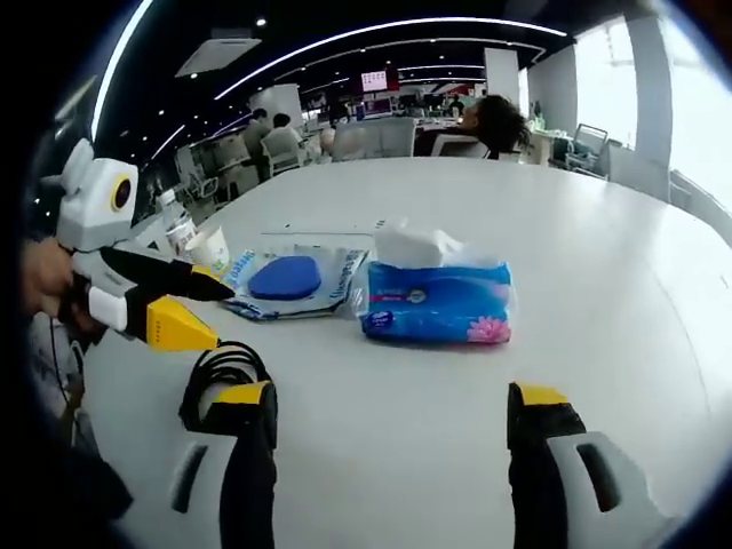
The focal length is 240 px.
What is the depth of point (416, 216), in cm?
41.7
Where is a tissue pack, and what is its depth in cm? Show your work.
Location: (448, 303)
Opposite edges: (367, 302), (508, 303)
Size in the image = √((508 − 367)² + (303 − 302)²) = 141 px
Real size ≈ 13.0 cm
Distance = focal length × real size ÷ size in the image = 240 × 13.0 ÷ 141 = 22.1 cm
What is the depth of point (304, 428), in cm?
16.0
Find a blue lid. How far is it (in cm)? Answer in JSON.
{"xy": [288, 279], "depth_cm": 29.3}
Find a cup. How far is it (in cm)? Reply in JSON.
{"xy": [207, 248], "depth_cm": 28.8}
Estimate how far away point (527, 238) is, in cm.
33.0
